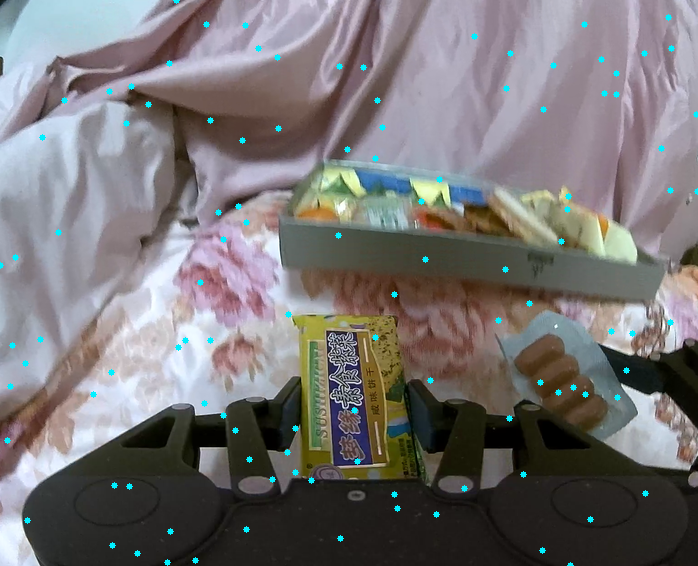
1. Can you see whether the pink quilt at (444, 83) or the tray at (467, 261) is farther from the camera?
the pink quilt
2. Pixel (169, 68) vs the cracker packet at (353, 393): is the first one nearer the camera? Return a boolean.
false
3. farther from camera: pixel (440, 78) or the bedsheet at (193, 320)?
pixel (440, 78)
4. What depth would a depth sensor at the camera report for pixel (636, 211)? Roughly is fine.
503 mm
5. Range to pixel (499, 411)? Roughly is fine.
214 mm
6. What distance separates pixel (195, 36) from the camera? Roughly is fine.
360 mm
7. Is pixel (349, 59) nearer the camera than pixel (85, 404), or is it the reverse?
pixel (85, 404)
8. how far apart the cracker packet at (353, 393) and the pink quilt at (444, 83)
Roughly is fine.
538 mm
